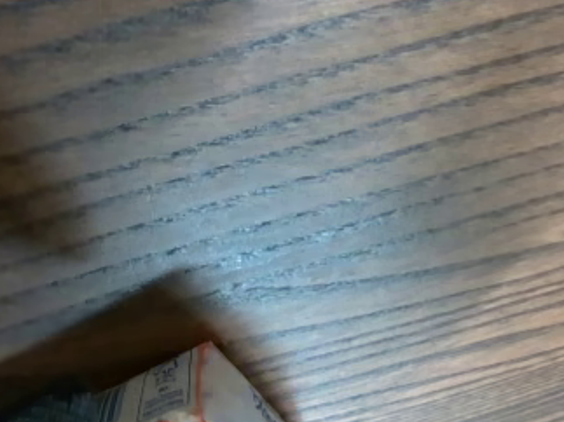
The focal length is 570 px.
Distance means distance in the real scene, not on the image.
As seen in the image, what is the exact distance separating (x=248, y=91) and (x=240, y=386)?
6.6 cm

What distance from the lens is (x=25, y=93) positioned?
9.8cm

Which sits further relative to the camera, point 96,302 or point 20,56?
point 96,302

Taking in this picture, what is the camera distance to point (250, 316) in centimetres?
13.2

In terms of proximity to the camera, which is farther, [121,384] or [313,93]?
[121,384]

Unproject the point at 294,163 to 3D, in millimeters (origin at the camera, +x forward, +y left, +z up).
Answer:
(112, -3, 9)

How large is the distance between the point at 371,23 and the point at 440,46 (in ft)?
0.048

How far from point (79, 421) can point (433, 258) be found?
0.079 m

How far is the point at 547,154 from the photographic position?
0.120m

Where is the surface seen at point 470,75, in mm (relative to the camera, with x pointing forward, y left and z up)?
(107, -37, 27)

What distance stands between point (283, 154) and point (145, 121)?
25 mm

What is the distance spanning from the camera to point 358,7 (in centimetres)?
9.7

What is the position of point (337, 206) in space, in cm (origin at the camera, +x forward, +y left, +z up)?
(11.9, -1.2, 0.1)

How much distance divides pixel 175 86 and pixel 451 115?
5.3 cm

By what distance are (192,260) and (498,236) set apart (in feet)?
0.232

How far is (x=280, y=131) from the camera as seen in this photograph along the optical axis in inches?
4.26

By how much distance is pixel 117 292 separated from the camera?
0.402 ft

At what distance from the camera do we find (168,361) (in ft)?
0.427

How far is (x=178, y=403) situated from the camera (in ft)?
0.379

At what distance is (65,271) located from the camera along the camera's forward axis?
0.387 feet

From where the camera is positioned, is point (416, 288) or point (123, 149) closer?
point (123, 149)
